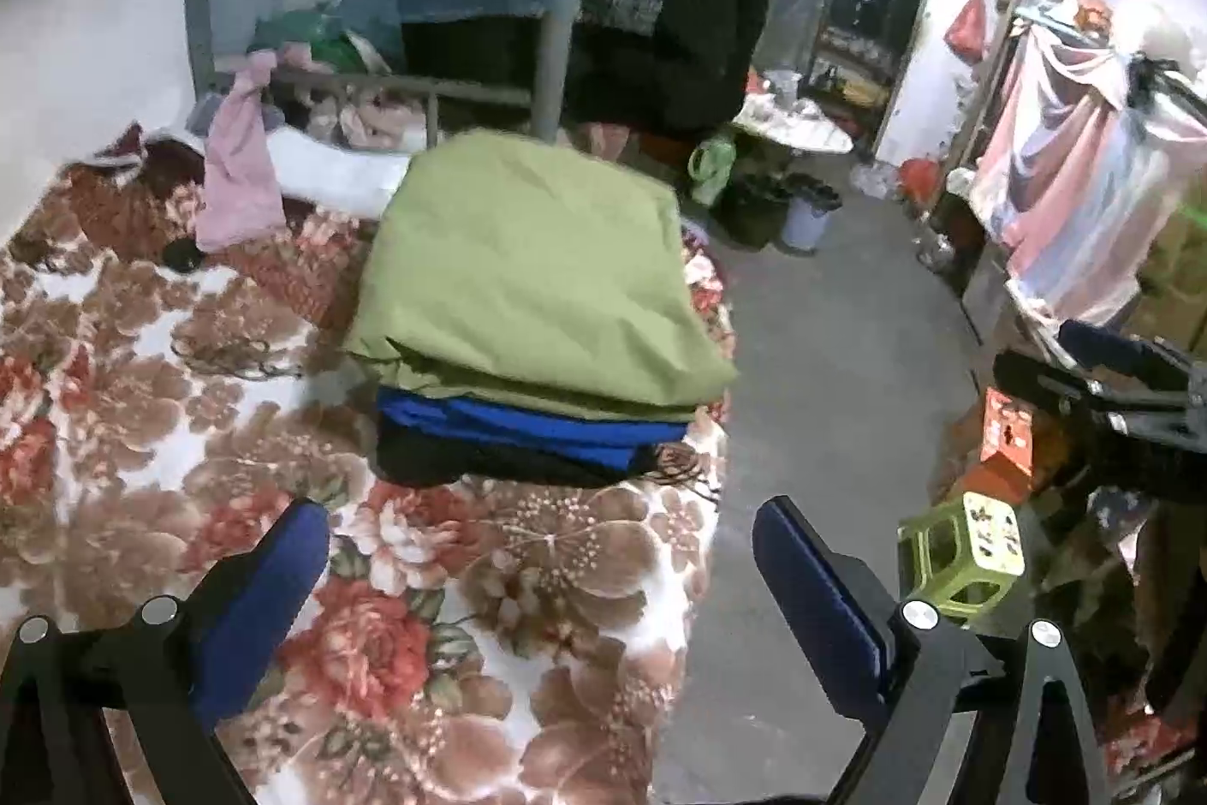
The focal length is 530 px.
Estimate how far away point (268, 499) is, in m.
0.464
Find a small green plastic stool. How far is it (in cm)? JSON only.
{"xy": [960, 560], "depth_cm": 83.6}
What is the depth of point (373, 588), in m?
0.423
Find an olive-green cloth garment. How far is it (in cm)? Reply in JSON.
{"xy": [523, 273], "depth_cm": 43.4}
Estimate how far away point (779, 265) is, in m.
1.998
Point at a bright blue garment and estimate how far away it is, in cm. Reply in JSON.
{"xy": [476, 420], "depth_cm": 44.3}
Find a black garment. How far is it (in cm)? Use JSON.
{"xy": [413, 459], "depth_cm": 49.6}
